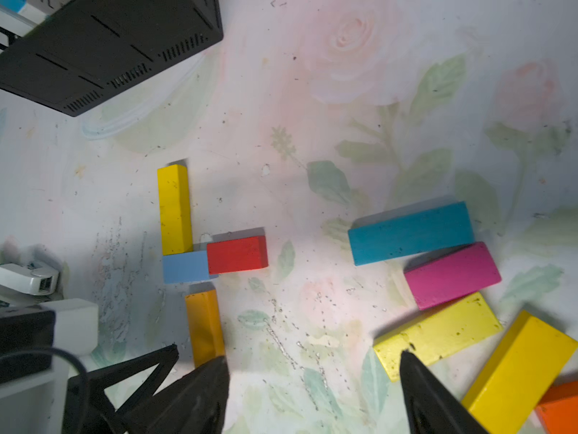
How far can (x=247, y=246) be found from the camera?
237mm

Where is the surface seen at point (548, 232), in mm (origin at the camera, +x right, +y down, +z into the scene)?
(188, 10, 162)

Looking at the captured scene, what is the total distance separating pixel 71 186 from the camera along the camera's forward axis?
1.207 ft

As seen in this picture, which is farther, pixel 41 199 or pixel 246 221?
pixel 41 199

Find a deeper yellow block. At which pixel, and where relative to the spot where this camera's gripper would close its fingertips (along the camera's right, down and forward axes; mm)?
(519, 367), offset (151, 44, 60)

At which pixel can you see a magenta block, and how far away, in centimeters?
[451,280], 17.2 centimeters

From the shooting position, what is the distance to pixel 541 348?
0.492 ft

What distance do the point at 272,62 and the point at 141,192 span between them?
213 millimetres

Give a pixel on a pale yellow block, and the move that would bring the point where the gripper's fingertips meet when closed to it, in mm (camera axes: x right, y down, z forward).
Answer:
(438,334), offset (105, 29, 80)

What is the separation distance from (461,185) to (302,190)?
5.25 inches

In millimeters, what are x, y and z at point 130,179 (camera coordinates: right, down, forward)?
(-199, -44, 324)

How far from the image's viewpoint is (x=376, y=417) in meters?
0.199

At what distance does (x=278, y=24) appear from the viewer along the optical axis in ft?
0.830

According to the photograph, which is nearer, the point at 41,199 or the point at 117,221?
the point at 117,221

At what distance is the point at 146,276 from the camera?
0.306 metres

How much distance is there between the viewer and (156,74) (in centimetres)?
31.3

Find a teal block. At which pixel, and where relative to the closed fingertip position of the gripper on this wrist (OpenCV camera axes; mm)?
(410, 232), offset (88, -41, 90)

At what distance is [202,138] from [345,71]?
0.545 ft

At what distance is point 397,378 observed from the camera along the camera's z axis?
0.599ft

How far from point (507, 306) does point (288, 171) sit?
206 mm
